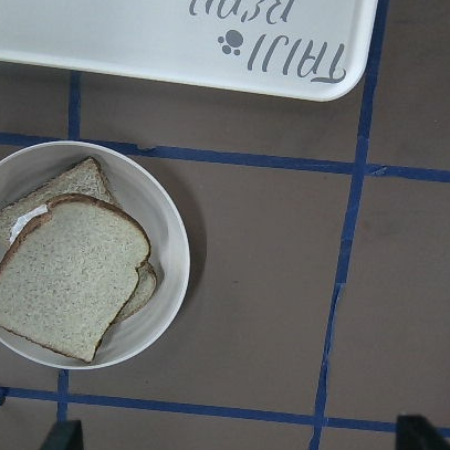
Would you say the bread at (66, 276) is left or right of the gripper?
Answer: left
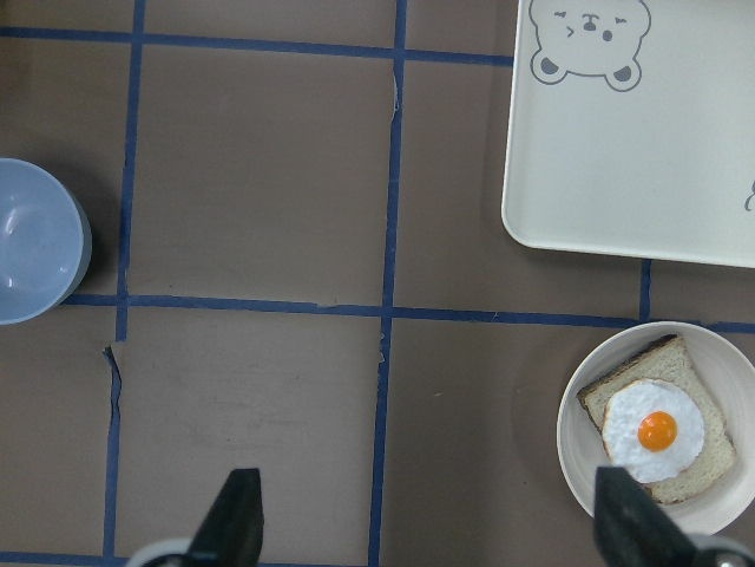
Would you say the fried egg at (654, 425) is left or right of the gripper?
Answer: right
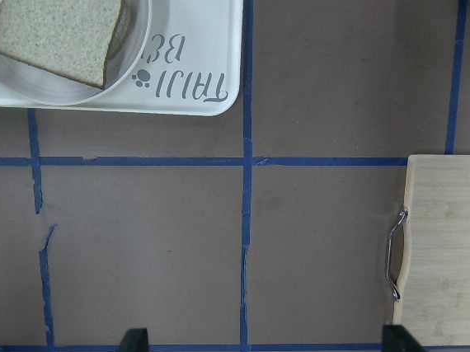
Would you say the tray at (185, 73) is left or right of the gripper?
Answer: left
